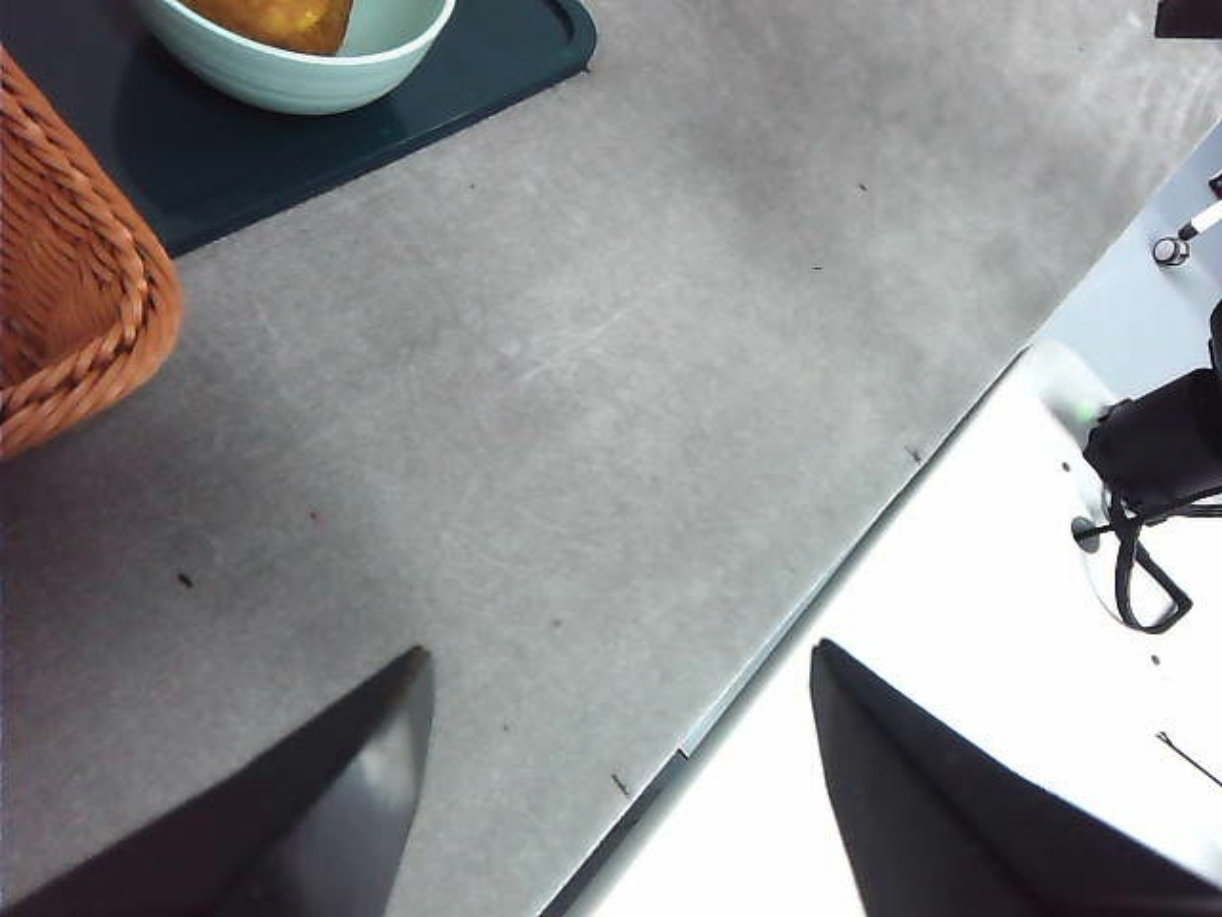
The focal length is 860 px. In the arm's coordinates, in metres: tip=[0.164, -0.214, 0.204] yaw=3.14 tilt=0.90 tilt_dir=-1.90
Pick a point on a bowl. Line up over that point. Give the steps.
Bowl: pixel (329, 81)
Going straight down, the gripper lands at: (412, 806)
Offset right in the image ≈ -0.063 m
Offset up in the image ≈ 0.230 m
Image right, in the arm's axes = (cos(yaw), sin(yaw)) = (cos(3.14), sin(3.14)) = (-1.000, 0.002)
Image up, in the arm's axes = (-sin(yaw), cos(yaw)) = (-0.002, -1.000)
Move = offset right * image right + offset up * image up = -0.063 * (-1.000, 0.002) + 0.230 * (-0.002, -1.000) = (0.063, -0.230) m
Goal = tip + move = (0.164, -0.214) + (0.063, -0.230) = (0.227, -0.444) m
Distance to move = sqrt(0.063^2 + (-0.230)^2) = 0.238 m
Lined up before the move (within 0.02 m)? 0.238 >= 0.02, so no
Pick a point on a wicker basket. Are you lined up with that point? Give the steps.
Wicker basket: pixel (90, 295)
Going straight down, the gripper lands at: (412, 806)
Offset right in the image ≈ -0.111 m
Offset up in the image ≈ 0.123 m
Image right, in the arm's axes = (cos(yaw), sin(yaw)) = (cos(3.14), sin(3.14)) = (-1.000, 0.002)
Image up, in the arm's axes = (-sin(yaw), cos(yaw)) = (-0.002, -1.000)
Move = offset right * image right + offset up * image up = -0.111 * (-1.000, 0.002) + 0.123 * (-0.002, -1.000) = (0.111, -0.123) m
Goal = tip + move = (0.164, -0.214) + (0.111, -0.123) = (0.275, -0.337) m
Distance to move = sqrt(0.111^2 + (-0.123)^2) = 0.166 m
Lined up (within 0.02 m)? 0.166 >= 0.02, so no
